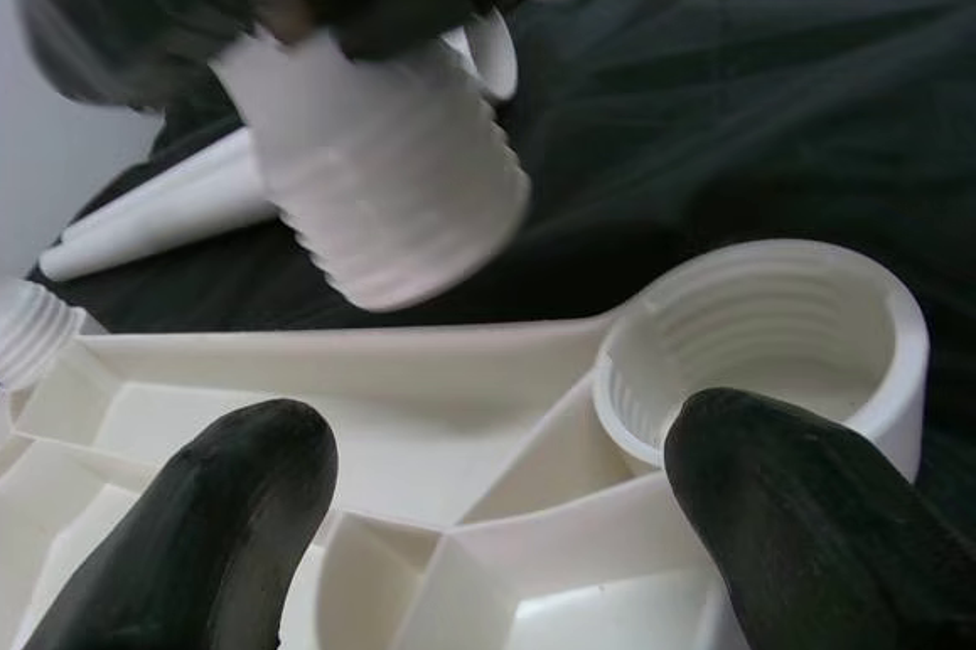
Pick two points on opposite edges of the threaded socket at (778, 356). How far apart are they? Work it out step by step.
True size ≈ 5.2 cm
Edges: (603, 348), (928, 363)
Size in the image = √((928 − 603)² + (363 − 348)²) = 325 px
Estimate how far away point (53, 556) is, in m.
0.225
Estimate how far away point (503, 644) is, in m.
0.131
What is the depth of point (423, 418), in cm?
18.1
